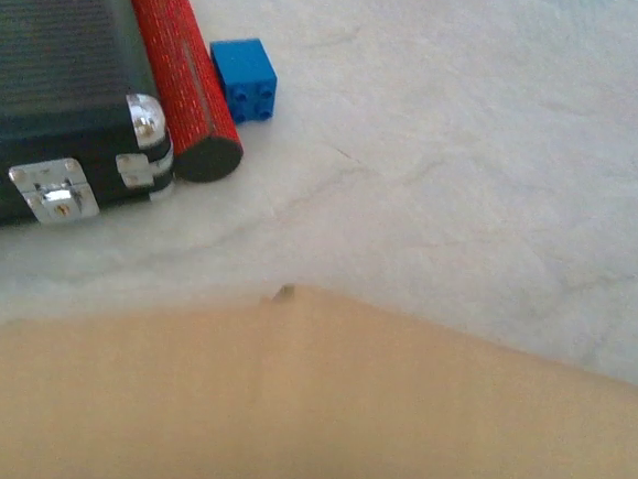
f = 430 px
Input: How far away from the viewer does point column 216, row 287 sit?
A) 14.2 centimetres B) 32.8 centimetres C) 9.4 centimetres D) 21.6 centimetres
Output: D
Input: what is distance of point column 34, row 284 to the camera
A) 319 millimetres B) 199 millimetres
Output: B
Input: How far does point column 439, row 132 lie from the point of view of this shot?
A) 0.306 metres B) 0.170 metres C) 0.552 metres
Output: A
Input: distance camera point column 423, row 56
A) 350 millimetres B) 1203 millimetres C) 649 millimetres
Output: A
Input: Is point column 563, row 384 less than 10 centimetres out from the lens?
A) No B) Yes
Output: A
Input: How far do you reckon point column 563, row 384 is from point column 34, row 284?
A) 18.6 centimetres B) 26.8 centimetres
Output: B
